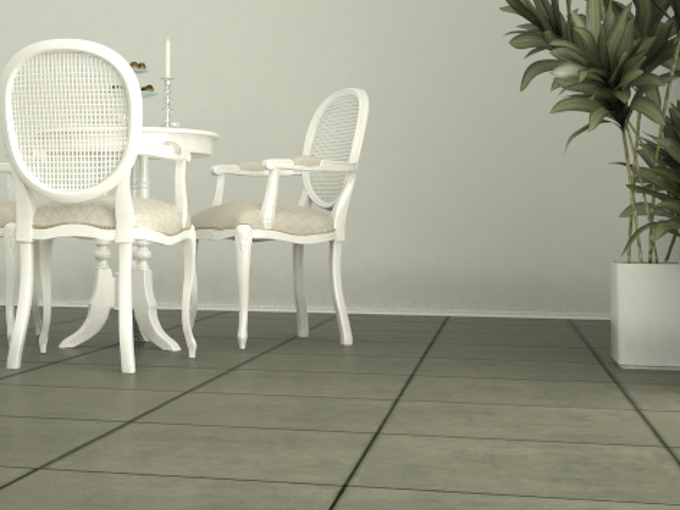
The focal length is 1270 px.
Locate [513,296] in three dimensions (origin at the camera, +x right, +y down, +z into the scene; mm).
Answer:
(922, 212, 7058)

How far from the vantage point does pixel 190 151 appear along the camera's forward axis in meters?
4.73

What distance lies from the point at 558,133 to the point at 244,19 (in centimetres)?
185

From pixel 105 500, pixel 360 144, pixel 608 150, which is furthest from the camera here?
pixel 608 150

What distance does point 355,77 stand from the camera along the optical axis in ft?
23.4

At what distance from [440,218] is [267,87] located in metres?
1.21

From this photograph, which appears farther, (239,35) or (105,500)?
(239,35)

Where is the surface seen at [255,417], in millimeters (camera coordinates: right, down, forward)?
(-209, 395, 3168)

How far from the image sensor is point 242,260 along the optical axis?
4.90m

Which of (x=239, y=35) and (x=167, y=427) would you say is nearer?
(x=167, y=427)

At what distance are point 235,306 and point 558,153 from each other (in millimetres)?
1961

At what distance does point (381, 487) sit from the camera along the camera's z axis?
2.35m

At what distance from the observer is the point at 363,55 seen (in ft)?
23.4

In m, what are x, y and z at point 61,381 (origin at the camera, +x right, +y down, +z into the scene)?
(-0.83, 0.38, 3.80)

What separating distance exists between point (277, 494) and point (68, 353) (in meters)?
2.52

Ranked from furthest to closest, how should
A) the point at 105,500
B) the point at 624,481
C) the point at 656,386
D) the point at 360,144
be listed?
the point at 360,144
the point at 656,386
the point at 624,481
the point at 105,500

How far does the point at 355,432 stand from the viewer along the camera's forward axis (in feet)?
9.73

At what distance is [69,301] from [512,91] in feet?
9.13

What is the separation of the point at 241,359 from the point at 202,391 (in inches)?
35.5

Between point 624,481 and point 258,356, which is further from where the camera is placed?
point 258,356

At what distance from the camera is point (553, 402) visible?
3577 mm

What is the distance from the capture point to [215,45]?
7.23 metres

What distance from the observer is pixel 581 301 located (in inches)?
276
